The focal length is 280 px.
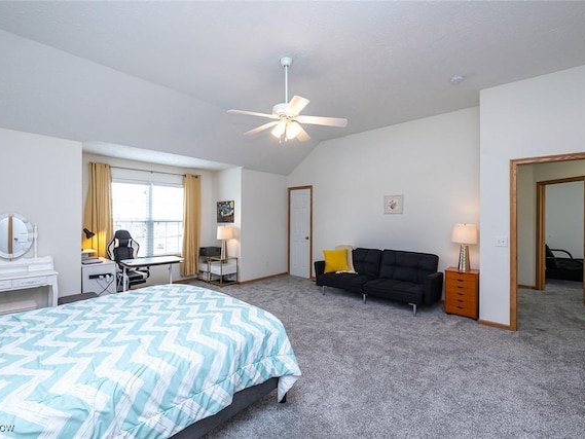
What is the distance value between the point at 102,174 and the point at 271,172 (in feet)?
10.9

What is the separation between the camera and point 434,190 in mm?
4780

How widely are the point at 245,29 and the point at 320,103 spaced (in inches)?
69.8

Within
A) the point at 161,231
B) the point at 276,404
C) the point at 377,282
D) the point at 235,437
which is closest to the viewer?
the point at 235,437

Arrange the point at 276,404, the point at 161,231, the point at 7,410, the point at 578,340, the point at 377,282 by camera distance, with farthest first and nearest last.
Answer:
the point at 161,231
the point at 377,282
the point at 578,340
the point at 276,404
the point at 7,410

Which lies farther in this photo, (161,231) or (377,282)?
(161,231)

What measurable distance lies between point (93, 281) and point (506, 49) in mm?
5717

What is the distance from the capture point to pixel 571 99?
3.23 m

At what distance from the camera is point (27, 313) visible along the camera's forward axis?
2119 millimetres

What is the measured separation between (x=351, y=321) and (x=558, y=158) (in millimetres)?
3093

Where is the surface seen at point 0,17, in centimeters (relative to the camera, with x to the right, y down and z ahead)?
(-240, -165, 224)

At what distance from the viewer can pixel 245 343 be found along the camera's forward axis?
1800mm

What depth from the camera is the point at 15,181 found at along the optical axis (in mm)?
3317

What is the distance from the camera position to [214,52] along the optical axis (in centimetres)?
274

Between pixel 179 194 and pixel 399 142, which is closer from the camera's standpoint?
pixel 399 142

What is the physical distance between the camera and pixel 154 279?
565cm

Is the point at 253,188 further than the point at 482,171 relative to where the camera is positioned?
Yes

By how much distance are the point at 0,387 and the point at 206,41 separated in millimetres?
2781

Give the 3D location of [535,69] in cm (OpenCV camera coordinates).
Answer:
(273, -169, 322)

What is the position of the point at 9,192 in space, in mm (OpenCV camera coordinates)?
(-3399, -321, 3275)

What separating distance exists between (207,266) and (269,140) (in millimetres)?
2970

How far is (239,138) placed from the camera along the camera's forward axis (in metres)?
4.99

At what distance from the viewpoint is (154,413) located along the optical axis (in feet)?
4.50
